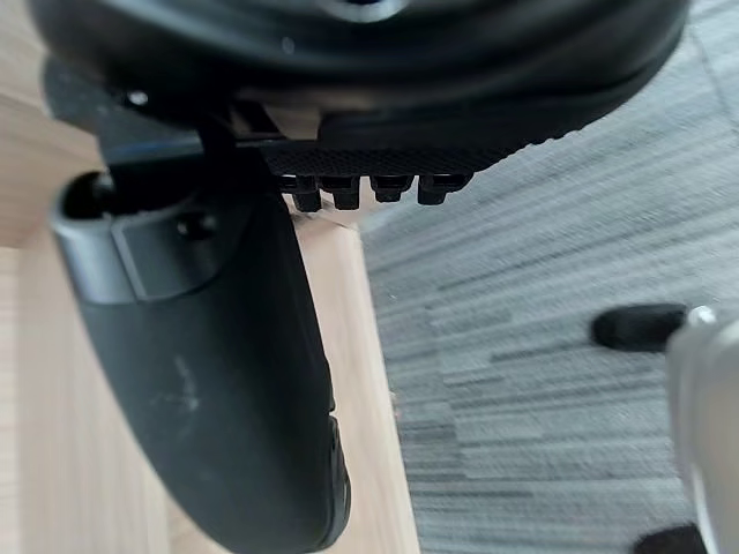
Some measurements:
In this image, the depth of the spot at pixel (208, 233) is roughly 50 mm.
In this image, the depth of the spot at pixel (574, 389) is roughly 536 mm.
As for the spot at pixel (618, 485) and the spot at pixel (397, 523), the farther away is the spot at pixel (397, 523).
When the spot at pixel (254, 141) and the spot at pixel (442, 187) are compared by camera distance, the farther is the spot at pixel (442, 187).
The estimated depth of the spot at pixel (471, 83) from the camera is 49 mm.
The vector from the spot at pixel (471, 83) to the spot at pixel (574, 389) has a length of 599 mm.
